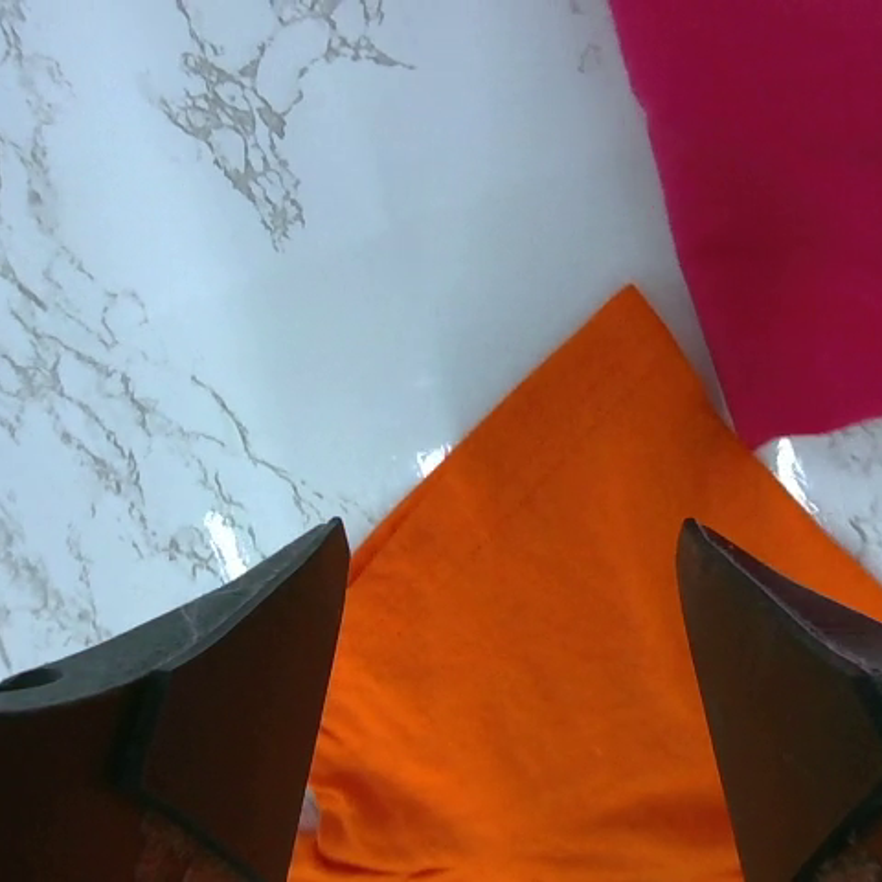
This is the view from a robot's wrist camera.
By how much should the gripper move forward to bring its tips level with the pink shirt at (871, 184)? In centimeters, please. About 4.5 centimeters along the axis.
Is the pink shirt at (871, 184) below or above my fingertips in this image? In the image, the pink shirt at (871, 184) is above the fingertips.
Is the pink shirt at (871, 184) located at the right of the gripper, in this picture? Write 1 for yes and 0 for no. 1
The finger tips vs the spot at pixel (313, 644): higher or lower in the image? The finger tips are higher in the image.
